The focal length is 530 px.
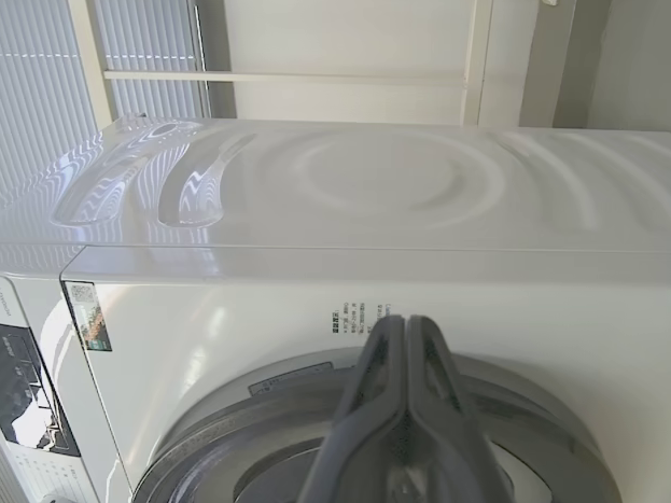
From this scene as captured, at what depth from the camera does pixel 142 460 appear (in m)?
0.441

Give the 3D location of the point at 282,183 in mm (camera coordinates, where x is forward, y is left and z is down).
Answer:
(469, 46, -60)

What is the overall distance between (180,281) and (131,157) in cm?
20.8

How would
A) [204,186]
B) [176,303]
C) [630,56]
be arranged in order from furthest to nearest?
[630,56] > [204,186] > [176,303]

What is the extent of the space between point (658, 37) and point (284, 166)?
0.686m

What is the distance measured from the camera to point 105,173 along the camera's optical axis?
1.631 ft

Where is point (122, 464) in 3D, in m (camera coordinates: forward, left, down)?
(0.443, 0.171, 0.172)

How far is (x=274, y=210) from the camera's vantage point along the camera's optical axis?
43.2 centimetres

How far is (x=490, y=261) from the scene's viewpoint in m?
0.382

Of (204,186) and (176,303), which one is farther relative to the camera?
(204,186)

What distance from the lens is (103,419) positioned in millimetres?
422

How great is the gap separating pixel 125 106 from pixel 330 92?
0.379 metres

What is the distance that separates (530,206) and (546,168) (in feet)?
0.263

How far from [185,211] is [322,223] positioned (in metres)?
0.112

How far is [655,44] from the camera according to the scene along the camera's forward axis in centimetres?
79.1

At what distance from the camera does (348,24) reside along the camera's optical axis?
95.4 cm

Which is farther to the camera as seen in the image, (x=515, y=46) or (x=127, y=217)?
(x=515, y=46)

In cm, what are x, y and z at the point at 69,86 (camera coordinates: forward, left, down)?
(97.5, 47.3, -29.5)

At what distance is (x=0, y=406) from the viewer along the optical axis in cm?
43.0

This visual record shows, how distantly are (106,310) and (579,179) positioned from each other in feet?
1.361

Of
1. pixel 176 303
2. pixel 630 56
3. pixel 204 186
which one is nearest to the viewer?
pixel 176 303

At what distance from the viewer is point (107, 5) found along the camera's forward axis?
3.002ft

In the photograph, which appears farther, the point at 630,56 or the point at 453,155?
the point at 630,56
